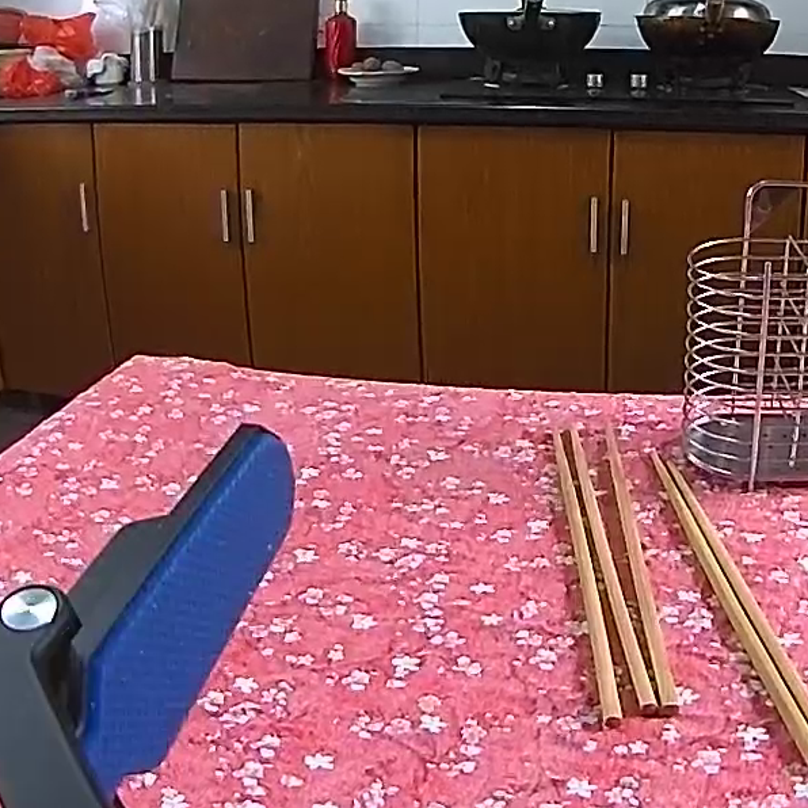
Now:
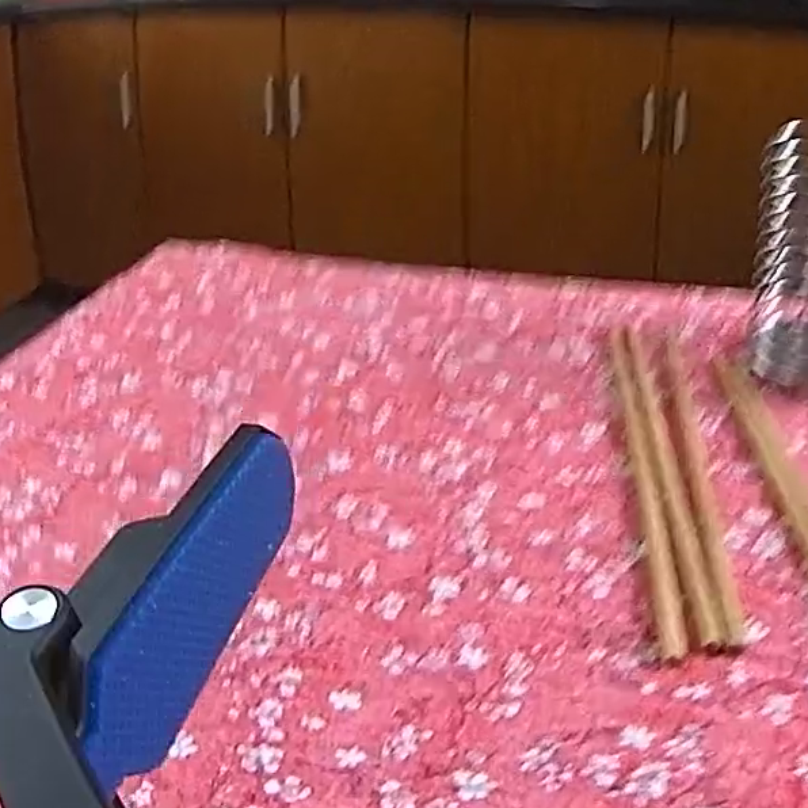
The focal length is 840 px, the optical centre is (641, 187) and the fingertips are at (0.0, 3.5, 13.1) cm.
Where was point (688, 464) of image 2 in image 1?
[625, 551]
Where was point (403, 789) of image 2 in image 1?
out of view
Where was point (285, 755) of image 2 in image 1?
out of view
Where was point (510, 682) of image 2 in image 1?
[466, 744]
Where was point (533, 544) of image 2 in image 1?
[484, 625]
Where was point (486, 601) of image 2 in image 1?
[443, 676]
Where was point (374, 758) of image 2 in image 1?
out of view
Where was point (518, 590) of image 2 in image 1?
[472, 665]
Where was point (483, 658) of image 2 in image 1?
[441, 724]
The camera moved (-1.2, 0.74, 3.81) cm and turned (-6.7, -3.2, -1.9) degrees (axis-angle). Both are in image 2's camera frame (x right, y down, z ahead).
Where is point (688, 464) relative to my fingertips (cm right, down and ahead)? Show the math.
In image 1: (625, 551)
Lens distortion: too large to triangulate
Estimated depth ≈ 36.6 cm
Right of the camera ≈ 2.1 cm
Down from the camera ≈ 12.6 cm
Offset = (right, down, depth) - fingertips = (2.1, 12.6, 36.6) - (0.0, 3.5, 13.1) = (2.1, 9.1, 23.5) cm
If I closed now, would that point be between the fingertips? no
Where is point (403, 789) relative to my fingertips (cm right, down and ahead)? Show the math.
In image 1: out of view, so can't triangulate
Estimated depth ≈ 18.7 cm
Right of the camera ≈ -6.8 cm
Down from the camera ≈ 17.2 cm
Offset = (right, down, depth) - fingertips = (-6.8, 17.2, 18.7) - (0.0, 3.5, 13.1) = (-6.8, 13.7, 5.6) cm
If I closed now, would that point be between the fingertips? no
